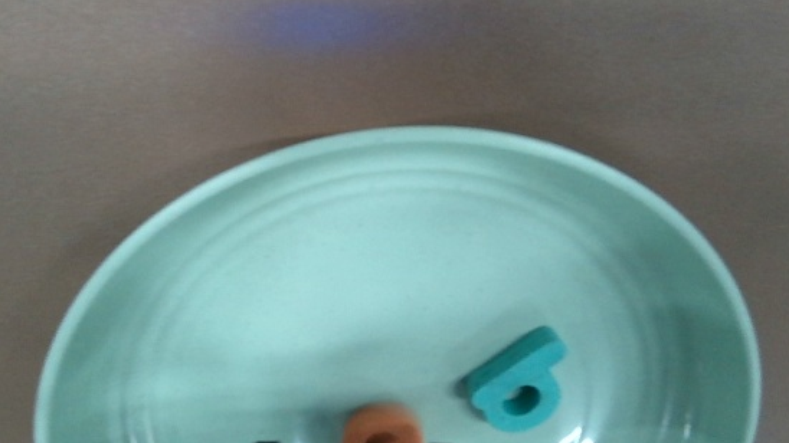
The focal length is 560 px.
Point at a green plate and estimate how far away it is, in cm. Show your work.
Pixel: (147, 286)
Endpoints: (42, 371), (760, 371)
Span in the image = 760 - 42 = 718 px
Actual span ≈ 18.4 cm
Depth = focal length * actual span / span in the image = 560 * 18.4 / 718 = 14.4 cm
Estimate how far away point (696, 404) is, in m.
0.17
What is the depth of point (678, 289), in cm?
14.8
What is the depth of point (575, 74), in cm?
13.8
